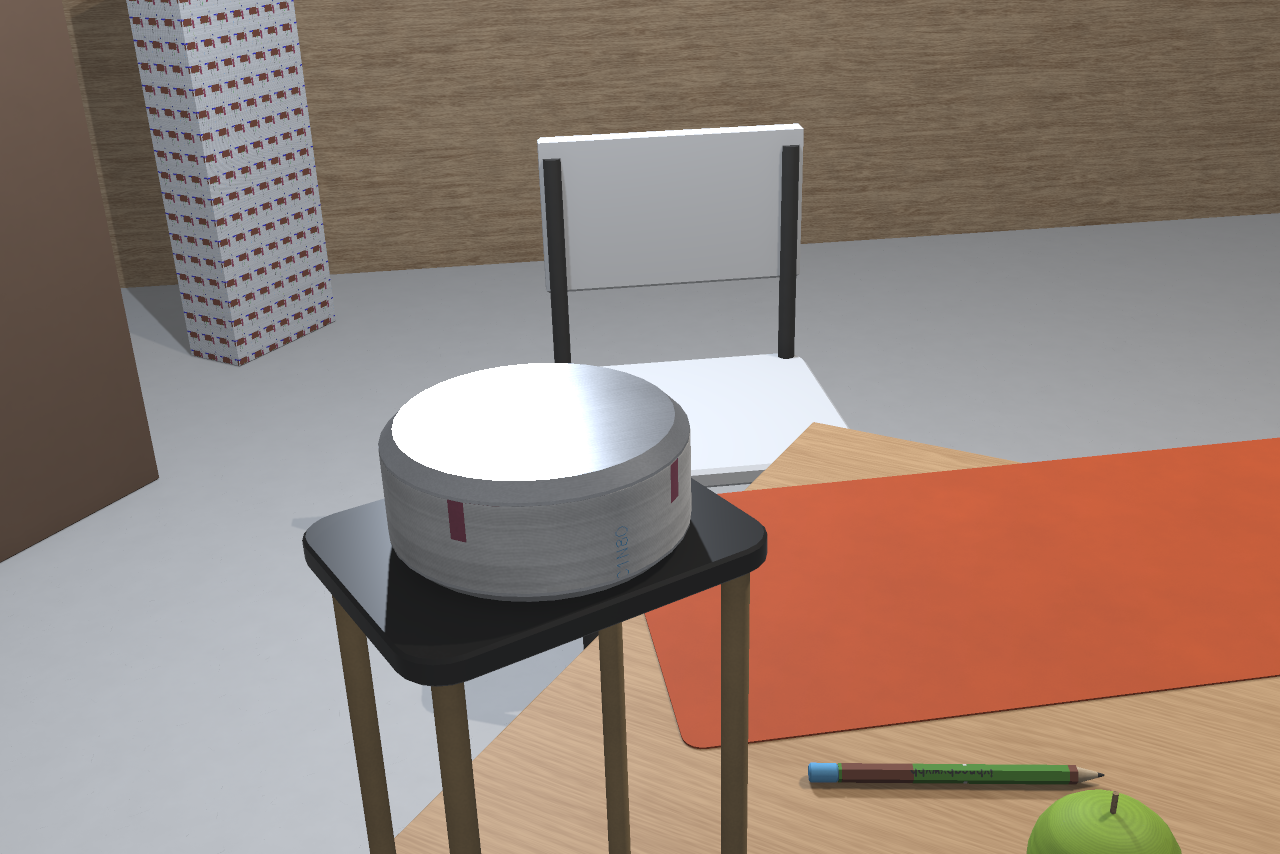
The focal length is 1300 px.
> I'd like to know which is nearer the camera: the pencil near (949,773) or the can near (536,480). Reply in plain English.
The can, I think.
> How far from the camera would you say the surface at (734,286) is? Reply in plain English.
It's about 3.96 m away.
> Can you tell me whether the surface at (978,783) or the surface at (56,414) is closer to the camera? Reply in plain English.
Should be the surface at (978,783).
